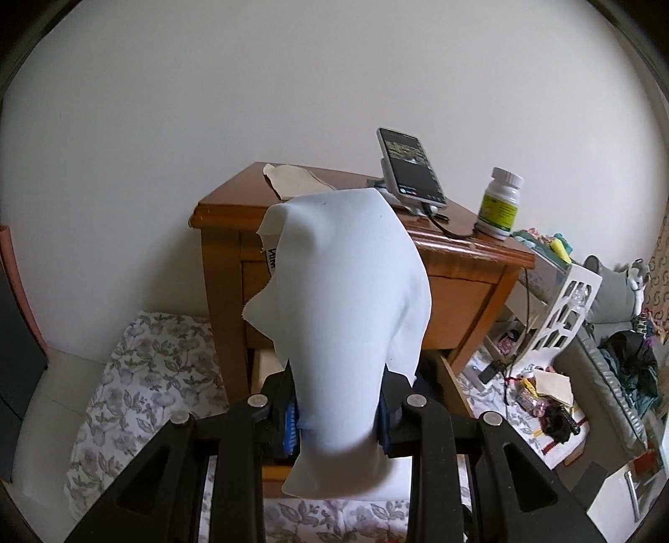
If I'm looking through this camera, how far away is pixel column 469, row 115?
~20.2 inches.
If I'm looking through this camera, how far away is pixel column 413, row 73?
~17.6 inches.
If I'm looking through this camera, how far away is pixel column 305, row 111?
~19.5 inches.
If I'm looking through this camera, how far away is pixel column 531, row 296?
~27.7 inches.
